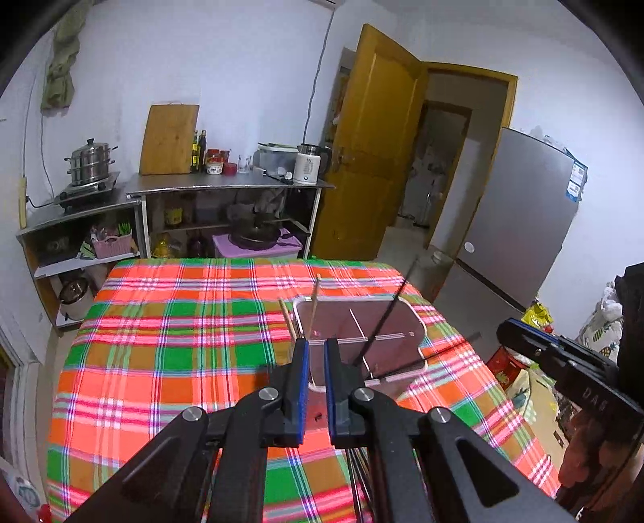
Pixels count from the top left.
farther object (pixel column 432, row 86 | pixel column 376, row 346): pixel column 432, row 86
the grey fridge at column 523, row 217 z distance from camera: 0.830 m
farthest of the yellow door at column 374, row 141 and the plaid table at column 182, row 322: the yellow door
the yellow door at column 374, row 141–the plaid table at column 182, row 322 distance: 1.748 m
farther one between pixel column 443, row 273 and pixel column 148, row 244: pixel column 443, row 273
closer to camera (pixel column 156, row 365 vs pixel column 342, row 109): pixel column 156, row 365
